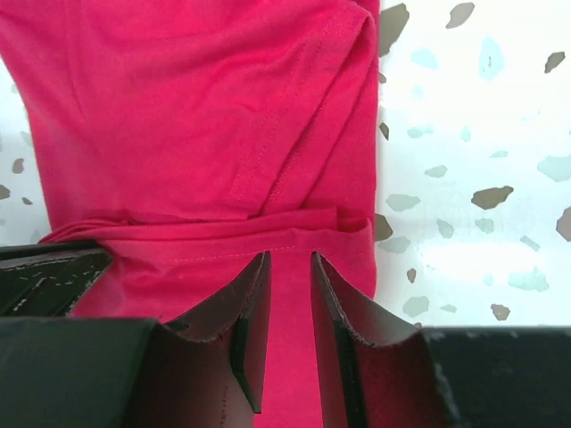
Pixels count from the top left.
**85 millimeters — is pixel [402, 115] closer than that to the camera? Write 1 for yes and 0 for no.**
0

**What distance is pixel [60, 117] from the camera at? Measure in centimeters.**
21.9 centimeters

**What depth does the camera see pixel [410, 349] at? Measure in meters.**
0.038 meters

